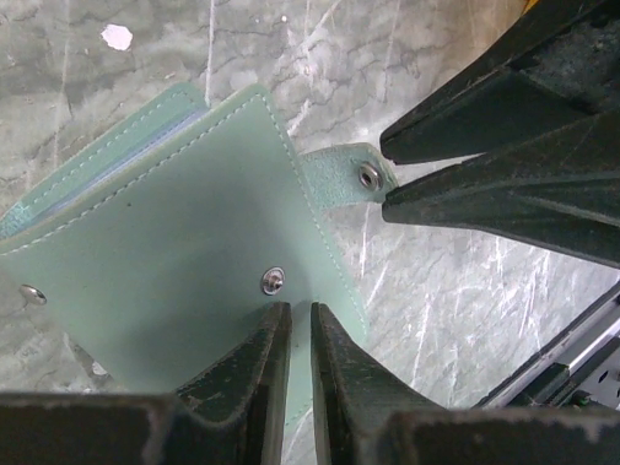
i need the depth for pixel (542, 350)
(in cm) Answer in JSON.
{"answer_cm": 33.4}
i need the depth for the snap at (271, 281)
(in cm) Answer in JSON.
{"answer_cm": 14.6}
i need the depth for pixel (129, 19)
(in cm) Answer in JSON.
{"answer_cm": 13.2}
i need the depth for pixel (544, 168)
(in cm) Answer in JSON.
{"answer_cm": 10.1}
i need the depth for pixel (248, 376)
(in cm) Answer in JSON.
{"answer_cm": 8.6}
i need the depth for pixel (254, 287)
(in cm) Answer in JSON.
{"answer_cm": 14.3}
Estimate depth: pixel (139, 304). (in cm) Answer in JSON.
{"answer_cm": 12.5}
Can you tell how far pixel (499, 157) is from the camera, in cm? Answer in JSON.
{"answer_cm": 11.1}
